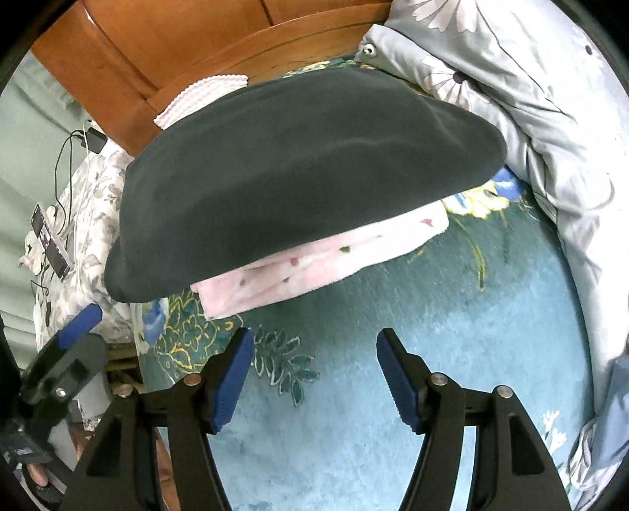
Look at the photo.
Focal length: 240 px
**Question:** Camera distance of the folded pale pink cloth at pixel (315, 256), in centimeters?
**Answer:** 21.6 centimeters.

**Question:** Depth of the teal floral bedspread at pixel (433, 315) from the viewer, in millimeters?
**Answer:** 206 millimeters.

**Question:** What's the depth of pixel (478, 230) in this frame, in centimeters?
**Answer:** 21.4 centimeters.

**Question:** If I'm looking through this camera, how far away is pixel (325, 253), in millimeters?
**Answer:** 216 millimeters.

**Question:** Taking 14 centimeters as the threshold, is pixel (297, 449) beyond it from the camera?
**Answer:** Yes.

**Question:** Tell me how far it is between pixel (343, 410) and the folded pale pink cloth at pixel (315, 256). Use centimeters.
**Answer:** 14.9 centimeters.

